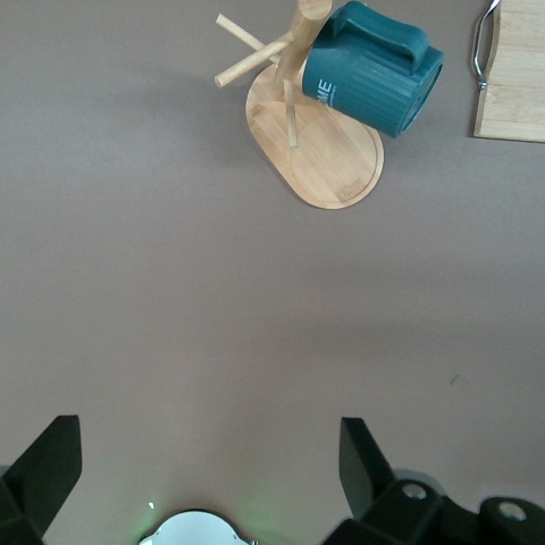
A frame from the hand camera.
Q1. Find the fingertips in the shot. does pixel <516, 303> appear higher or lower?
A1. Higher

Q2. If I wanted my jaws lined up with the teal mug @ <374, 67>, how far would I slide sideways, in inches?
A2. 4.8 in to the right

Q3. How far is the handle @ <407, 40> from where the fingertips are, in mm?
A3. About 323 mm

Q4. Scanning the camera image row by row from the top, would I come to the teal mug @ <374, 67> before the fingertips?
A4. Yes

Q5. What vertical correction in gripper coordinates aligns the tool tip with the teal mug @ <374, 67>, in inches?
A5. 8.5 in up

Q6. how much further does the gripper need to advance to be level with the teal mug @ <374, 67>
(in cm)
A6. About 21.5 cm

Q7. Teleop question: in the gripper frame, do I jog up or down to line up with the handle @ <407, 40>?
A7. Up

